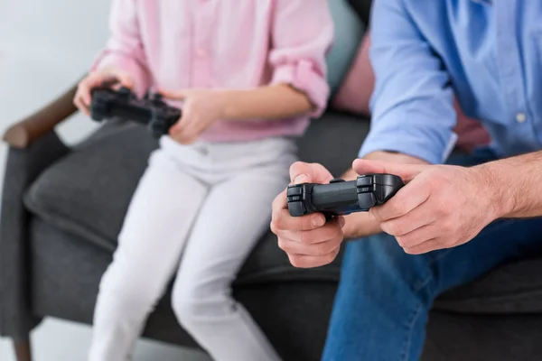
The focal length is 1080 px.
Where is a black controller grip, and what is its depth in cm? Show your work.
Pixel: (342, 195)
Edges: (288, 203), (403, 185)
Size in pixels = √((403 - 288)² + (203 - 185)²) = 116 px
True size ≈ 15.0 cm
Depth = focal length · true size / size in pixels = 1080 · 15.0 / 116 = 139.7 cm
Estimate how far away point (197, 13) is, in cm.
201.0
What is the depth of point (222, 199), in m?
1.948
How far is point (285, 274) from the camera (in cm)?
192.7
